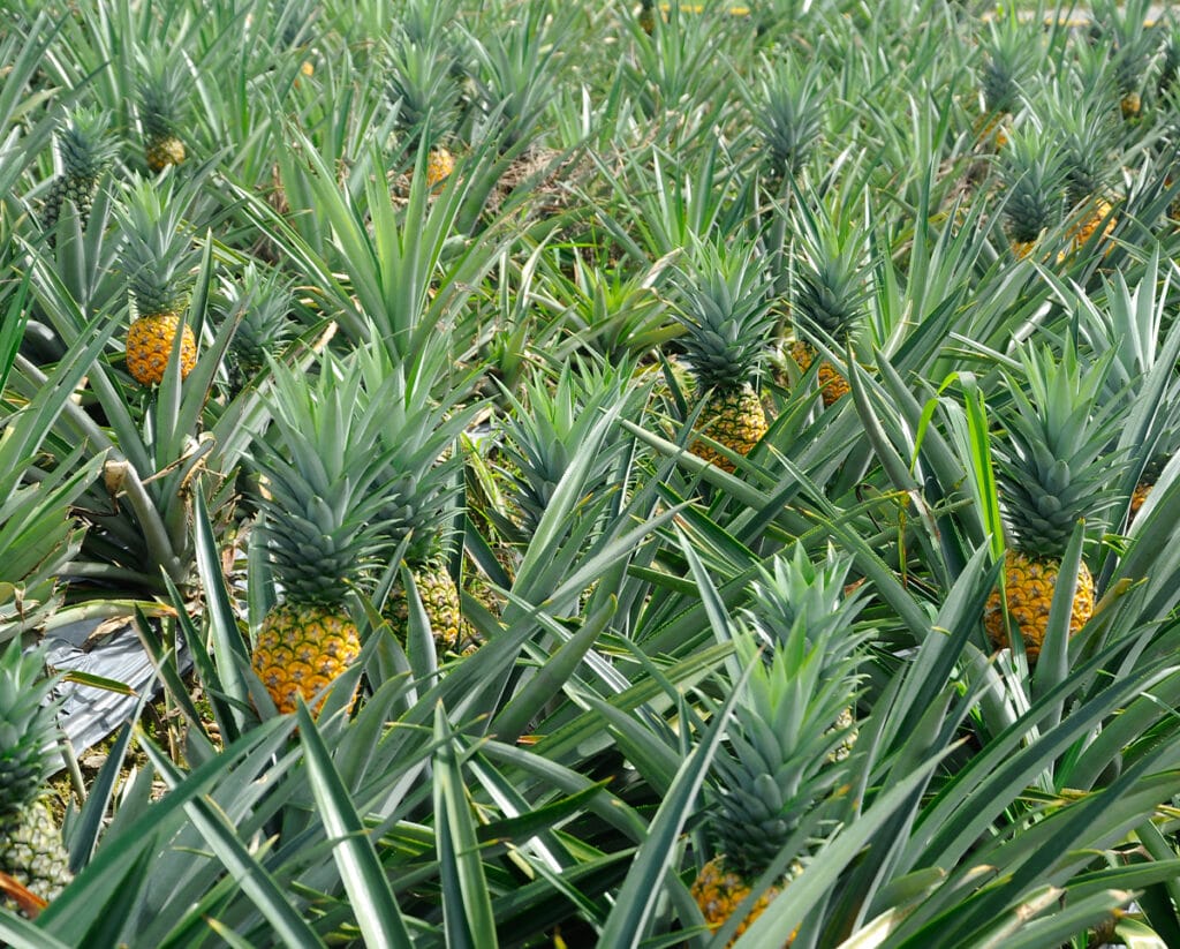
Where along the depth axis is the yellow pineapple fruit at pixel (316, 527), counting from the camera?
a: 1.88 m
b: 0.67 m
c: 1.12 m
d: 0.40 m
a
Where along the depth axis is pixel (561, 453), counting from the camera?
a: 4.11 m
b: 2.14 m
c: 1.11 m
b
Where along the depth axis is pixel (1018, 594), counting from the camera?
a: 1.24 m
b: 2.12 m
c: 0.73 m
b
Where along the depth axis is pixel (1051, 547), counting from the camera?
a: 2.11 m
b: 1.13 m
a
